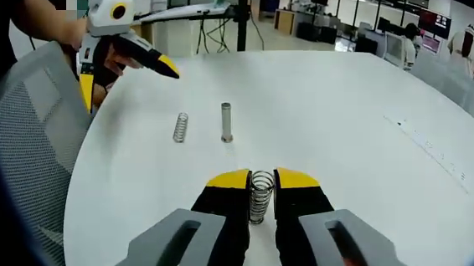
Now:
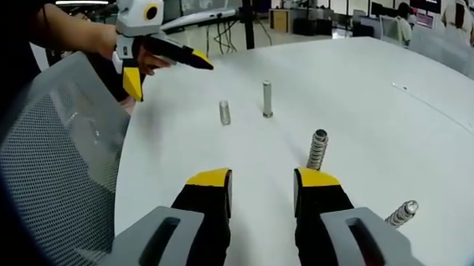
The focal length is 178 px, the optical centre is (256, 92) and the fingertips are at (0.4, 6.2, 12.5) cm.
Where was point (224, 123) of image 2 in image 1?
[176, 140]
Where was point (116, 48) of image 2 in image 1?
[80, 49]
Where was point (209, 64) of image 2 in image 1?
[175, 73]
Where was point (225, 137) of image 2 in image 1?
[176, 156]
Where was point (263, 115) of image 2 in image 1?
[221, 139]
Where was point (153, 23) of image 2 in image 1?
[121, 22]
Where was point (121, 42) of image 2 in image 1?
[86, 42]
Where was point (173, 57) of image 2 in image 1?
[140, 60]
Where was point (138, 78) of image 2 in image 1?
[90, 86]
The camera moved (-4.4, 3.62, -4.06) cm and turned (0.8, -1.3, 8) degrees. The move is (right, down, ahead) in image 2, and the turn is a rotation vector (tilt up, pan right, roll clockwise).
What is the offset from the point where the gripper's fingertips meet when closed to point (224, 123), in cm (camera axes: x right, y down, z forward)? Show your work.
In image 1: (176, 140)
Lens distortion: too large to triangulate
Estimated depth: about 26.5 cm
Right of the camera: about -5.0 cm
Down from the camera: about 4.7 cm
From the fingertips = (right, down, depth) - fingertips = (-5.0, 4.7, 26.5) - (0.4, 6.2, 12.5) = (-5.4, -1.5, 14.0) cm
Between the fingers? no
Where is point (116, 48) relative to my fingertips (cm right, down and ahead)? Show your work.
In image 1: (80, 49)
Lens distortion: too large to triangulate
Estimated depth: about 19.1 cm
Right of the camera: about -20.2 cm
Down from the camera: about -6.3 cm
From the fingertips = (right, down, depth) - fingertips = (-20.2, -6.3, 19.1) - (0.4, 6.2, 12.5) = (-20.6, -12.5, 6.6) cm
Between the fingers? no
